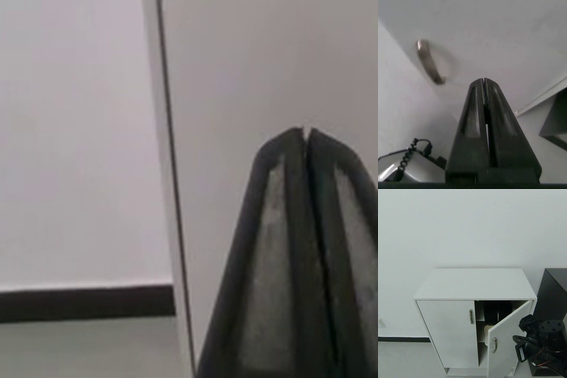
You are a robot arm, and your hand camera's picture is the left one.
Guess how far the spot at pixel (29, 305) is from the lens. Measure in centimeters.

95.9 centimeters.

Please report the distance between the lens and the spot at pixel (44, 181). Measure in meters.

0.823 meters.

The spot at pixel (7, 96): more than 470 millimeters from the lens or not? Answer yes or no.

Yes.

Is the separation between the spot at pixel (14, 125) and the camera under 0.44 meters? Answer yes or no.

No.

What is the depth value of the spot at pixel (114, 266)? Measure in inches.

36.4 inches.

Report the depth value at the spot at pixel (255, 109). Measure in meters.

0.449 meters.

